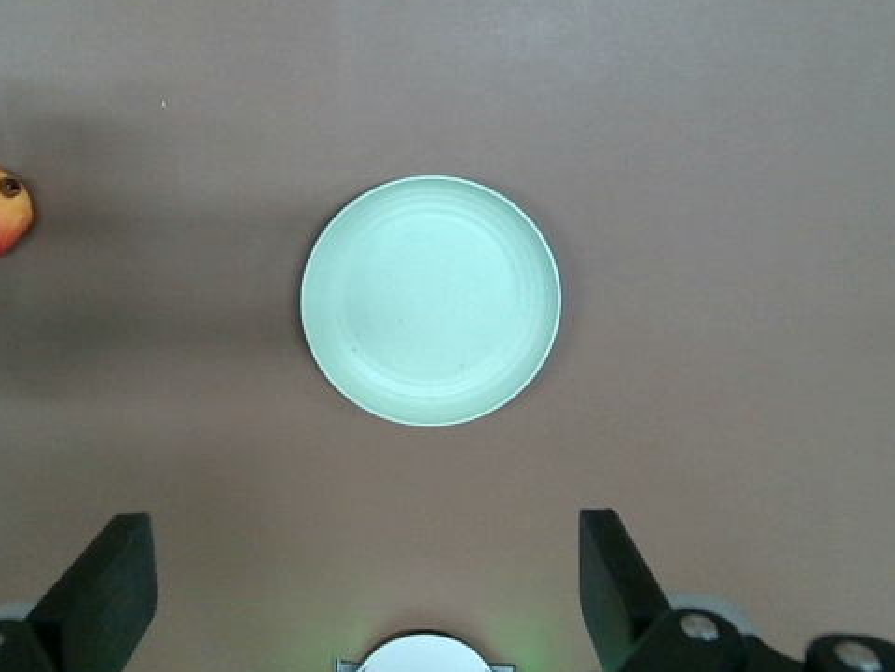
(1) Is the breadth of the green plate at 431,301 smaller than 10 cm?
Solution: No
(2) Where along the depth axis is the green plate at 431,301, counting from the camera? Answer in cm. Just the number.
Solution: 64.0
